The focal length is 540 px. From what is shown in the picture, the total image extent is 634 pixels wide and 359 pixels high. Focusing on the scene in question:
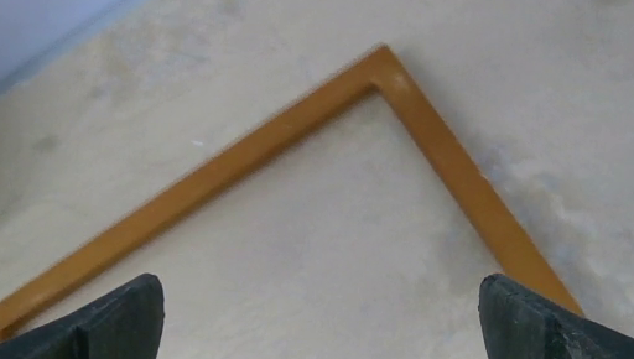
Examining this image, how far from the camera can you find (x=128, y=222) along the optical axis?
0.349 metres

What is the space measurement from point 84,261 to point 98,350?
0.882ft

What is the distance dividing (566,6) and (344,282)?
0.208 meters

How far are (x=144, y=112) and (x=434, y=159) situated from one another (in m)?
0.216

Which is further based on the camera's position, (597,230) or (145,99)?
(145,99)

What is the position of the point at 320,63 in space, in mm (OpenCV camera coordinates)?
(2, -75, 362)

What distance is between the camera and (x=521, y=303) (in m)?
0.116

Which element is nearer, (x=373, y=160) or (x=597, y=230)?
(x=597, y=230)

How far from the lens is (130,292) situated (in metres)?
0.124

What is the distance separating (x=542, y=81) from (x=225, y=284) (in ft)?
0.731

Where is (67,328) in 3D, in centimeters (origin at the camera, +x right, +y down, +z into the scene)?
(-4.7, 2.8, 10.0)

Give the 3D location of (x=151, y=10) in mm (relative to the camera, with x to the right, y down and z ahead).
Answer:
(-127, -129, 427)

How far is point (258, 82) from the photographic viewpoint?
0.373 m

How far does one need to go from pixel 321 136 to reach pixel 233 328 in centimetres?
13.0

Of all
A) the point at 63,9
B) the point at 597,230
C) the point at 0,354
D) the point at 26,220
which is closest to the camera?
the point at 0,354

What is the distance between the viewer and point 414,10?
0.354 meters

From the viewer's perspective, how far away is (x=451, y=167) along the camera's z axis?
29.4 cm

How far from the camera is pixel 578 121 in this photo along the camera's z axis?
29.7cm

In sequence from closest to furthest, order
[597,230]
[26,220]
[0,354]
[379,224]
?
[0,354]
[597,230]
[379,224]
[26,220]

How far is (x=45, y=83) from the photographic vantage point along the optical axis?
438 mm

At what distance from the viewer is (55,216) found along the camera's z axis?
39.1 centimetres

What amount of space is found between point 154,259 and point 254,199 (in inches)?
3.11

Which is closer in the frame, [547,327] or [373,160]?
[547,327]
